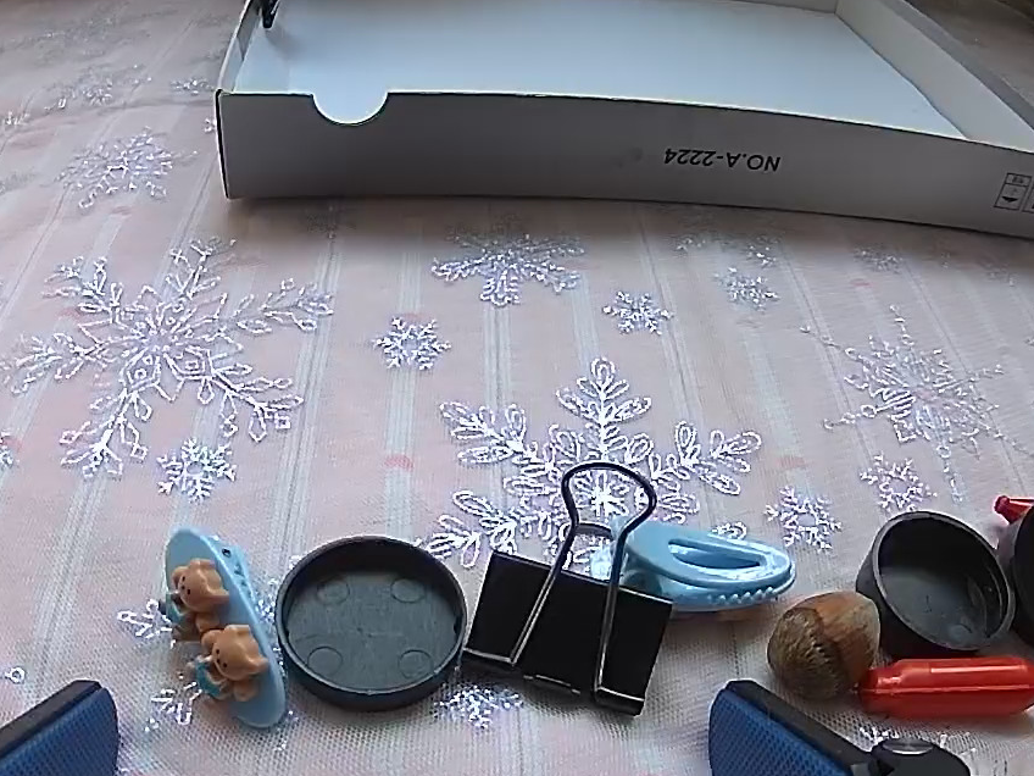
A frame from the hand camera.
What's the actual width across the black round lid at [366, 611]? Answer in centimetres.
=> 3.4
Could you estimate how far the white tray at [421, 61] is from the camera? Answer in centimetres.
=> 33.6
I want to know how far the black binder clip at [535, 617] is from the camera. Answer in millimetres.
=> 156
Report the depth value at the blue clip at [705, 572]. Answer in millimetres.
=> 160
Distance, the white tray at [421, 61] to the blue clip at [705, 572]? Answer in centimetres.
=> 25.8
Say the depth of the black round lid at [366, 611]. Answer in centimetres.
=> 16.3
